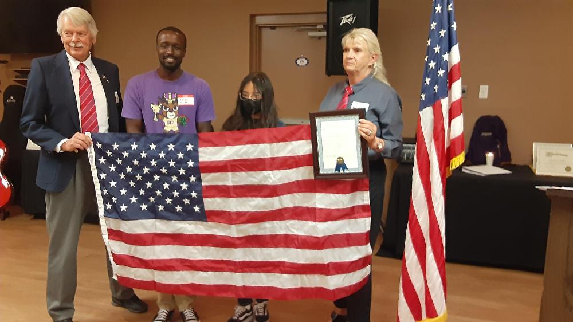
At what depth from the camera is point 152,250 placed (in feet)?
7.49

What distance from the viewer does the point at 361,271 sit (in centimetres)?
211

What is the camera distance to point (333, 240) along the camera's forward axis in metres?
2.09

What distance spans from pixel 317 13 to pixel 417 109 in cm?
140

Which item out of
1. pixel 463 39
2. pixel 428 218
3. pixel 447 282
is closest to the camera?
pixel 428 218

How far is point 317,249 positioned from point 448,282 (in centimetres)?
160

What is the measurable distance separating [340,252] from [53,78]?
5.40ft

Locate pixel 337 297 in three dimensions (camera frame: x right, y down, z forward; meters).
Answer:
(0.24, 0.63, 2.11)

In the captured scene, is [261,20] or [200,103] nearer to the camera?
[200,103]

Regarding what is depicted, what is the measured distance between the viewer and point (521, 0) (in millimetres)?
4008

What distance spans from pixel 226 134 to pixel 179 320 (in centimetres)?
119

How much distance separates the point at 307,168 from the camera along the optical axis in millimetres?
2086

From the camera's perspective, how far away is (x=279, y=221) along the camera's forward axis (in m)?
2.15

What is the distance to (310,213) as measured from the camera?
6.91 ft

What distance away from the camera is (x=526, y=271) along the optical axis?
3.52 m

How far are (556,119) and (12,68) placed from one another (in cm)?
580

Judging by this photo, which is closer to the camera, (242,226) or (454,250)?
(242,226)

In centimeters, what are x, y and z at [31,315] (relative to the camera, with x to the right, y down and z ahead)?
(-150, 90, 266)

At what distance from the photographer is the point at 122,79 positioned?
17.7ft

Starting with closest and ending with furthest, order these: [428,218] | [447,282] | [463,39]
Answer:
[428,218], [447,282], [463,39]

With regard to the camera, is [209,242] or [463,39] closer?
[209,242]

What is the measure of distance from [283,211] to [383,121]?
62 centimetres

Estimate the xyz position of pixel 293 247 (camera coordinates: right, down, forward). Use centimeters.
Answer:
(3, 41, 214)
